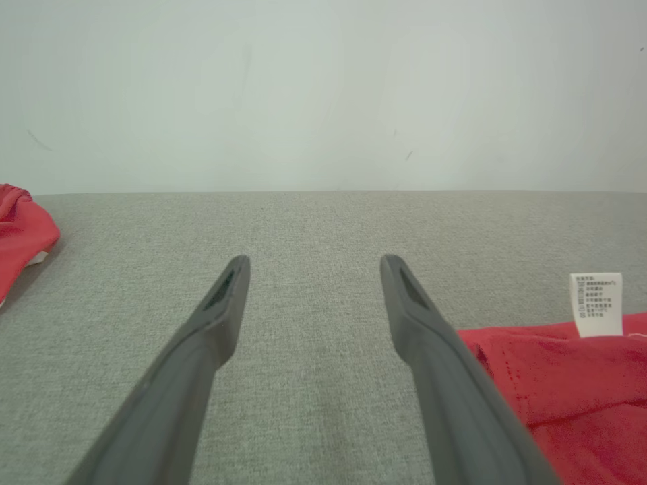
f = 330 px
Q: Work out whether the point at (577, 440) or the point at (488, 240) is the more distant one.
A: the point at (488, 240)
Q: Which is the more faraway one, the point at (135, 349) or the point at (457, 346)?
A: the point at (135, 349)
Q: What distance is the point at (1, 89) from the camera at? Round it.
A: 39 cm
